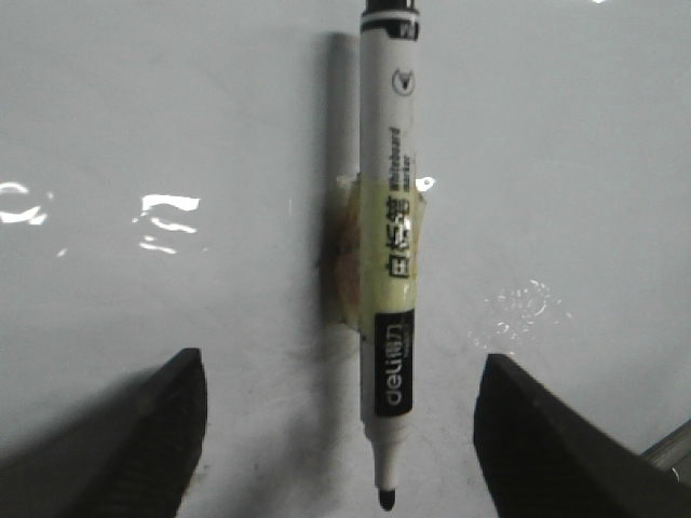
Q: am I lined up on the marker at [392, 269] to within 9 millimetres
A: No.
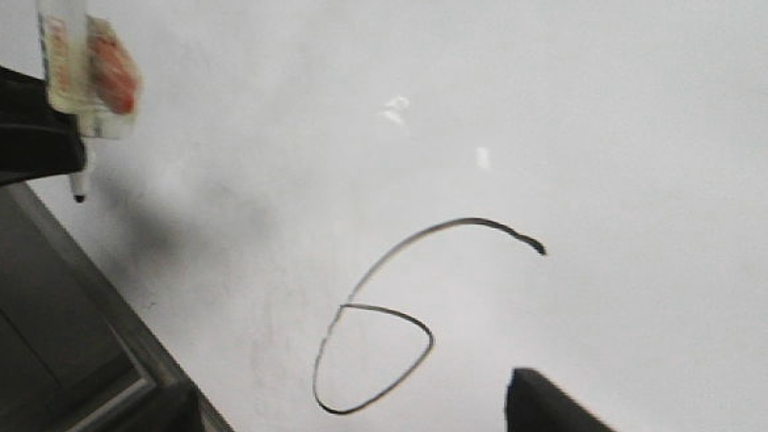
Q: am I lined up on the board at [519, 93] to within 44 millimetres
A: No.
